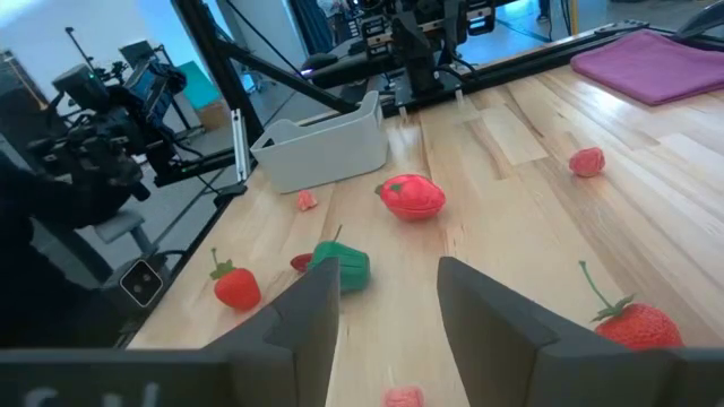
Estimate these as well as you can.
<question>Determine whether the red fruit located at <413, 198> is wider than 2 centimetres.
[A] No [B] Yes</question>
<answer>[B]</answer>
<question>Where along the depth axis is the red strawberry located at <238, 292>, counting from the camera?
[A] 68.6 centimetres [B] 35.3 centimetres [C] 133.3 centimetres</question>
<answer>[B]</answer>
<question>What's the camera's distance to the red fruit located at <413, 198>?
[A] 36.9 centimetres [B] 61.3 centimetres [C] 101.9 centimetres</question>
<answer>[A]</answer>
